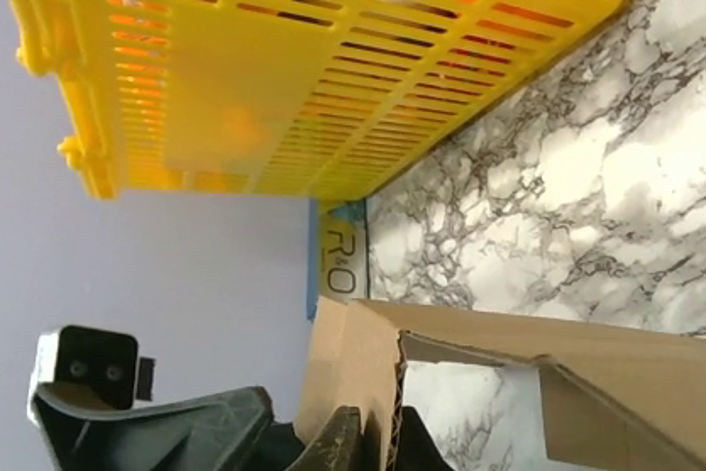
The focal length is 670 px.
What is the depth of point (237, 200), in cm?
73.7
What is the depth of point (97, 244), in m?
0.69
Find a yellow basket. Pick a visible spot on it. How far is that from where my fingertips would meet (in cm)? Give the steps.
Where the fingertips would meet: at (376, 423), depth ≈ 14.9 cm
Yellow basket: at (242, 60), depth ≈ 32.1 cm
Ahead = object depth − fingertip depth = 32.1 − 14.9 = 17.2 cm
Right of the fingertips ≈ -7.2 cm
Down from the fingertips ≈ -15.3 cm
Straight-line distance = √(ahead² + right² + down²) = √(17.2² + (-7.2)² + (-15.3)²) = 24.1 cm
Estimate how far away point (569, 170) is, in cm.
32.1
